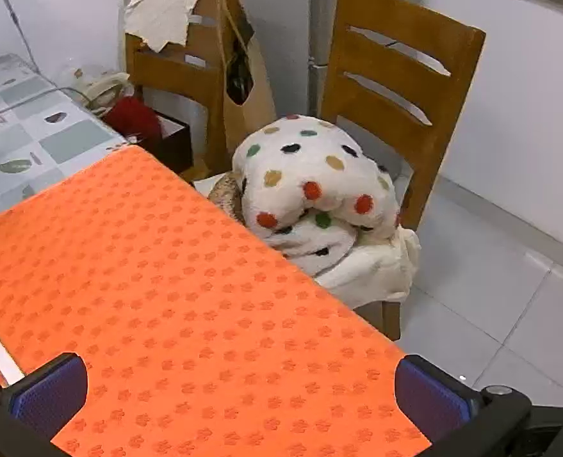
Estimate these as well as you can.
**Please report the distance between the lens and the spot at pixel (x=537, y=390). Give it in cm.**
Its depth is about 119.4 cm.

**Which is nearest the camera out of the spot at pixel (x=455, y=347) and the spot at pixel (x=210, y=207)?**
That's the spot at pixel (x=210, y=207).

**How far away from the viewer does the spot at pixel (x=31, y=171) sit (cm)?**
60.9 cm or so.

**If you stretched a string from the spot at pixel (x=559, y=285) straight to the spot at pixel (x=210, y=207), how long would it be (cm)?**
The distance is about 145.6 cm.

**distance from the spot at pixel (x=31, y=171) to the spot at pixel (x=269, y=404) (cm)?**
Best guess: 48.1 cm.

**Quick one: depth of the spot at pixel (x=269, y=404) (cm)?**
35.7 cm or so.

**If I'm looking through this camera, how far away is the spot at pixel (x=156, y=228) (cm)?**
51.4 cm, roughly.

**The spot at pixel (x=559, y=285) is how far from the camera (cm)?**
149.6 cm.

